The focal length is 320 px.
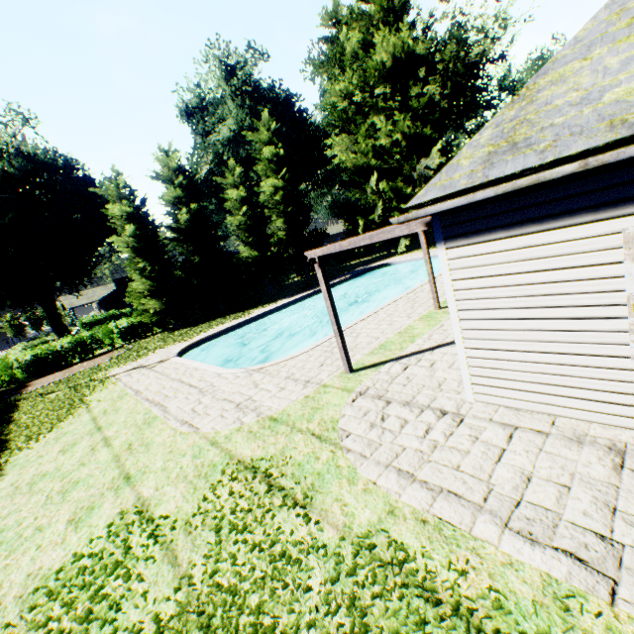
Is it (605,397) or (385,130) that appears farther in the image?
(385,130)

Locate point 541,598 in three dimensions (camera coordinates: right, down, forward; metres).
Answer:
(1.89, 2.37, 2.67)

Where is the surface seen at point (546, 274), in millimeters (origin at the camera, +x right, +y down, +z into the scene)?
(2959, -543, 4090)

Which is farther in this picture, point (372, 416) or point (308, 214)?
point (308, 214)

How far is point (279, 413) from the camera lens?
7074 mm

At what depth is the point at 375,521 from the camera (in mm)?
3809

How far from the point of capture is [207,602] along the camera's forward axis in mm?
3395

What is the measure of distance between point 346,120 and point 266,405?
31819 millimetres

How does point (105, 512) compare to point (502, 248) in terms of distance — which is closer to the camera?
point (502, 248)

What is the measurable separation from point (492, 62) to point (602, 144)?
35636 millimetres

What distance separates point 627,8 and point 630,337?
158 inches

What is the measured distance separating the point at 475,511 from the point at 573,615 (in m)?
1.10

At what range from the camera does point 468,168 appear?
4.33 m

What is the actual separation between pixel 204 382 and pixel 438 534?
28.7ft

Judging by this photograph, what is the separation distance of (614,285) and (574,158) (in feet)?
5.03

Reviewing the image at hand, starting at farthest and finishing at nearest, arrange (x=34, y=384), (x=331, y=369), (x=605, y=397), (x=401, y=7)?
(x=401, y=7) → (x=34, y=384) → (x=331, y=369) → (x=605, y=397)

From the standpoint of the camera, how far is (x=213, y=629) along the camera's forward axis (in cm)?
311

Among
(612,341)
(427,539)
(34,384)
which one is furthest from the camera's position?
(34,384)

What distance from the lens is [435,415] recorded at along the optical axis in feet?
17.8

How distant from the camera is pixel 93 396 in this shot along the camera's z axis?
12.9 meters

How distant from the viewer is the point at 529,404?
484 cm

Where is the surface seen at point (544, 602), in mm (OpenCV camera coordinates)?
(1894, 2381, 2641)

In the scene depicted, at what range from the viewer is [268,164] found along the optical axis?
104 feet
